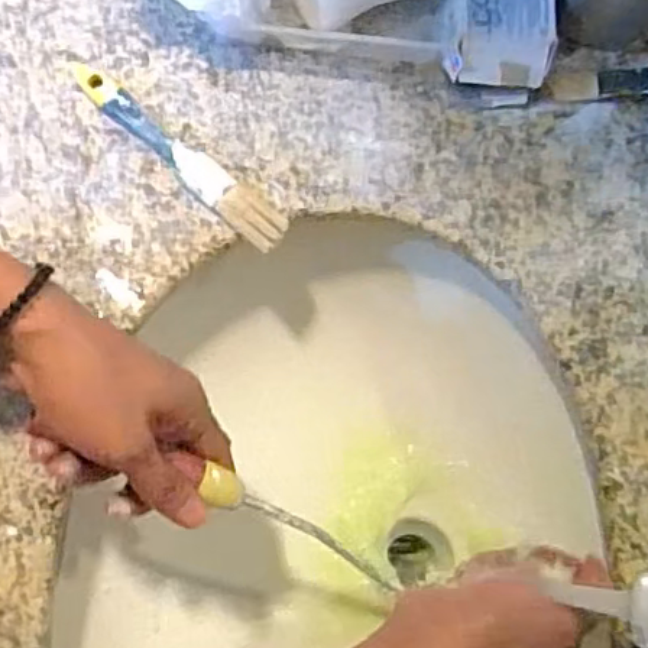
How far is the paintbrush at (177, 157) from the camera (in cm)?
52.5
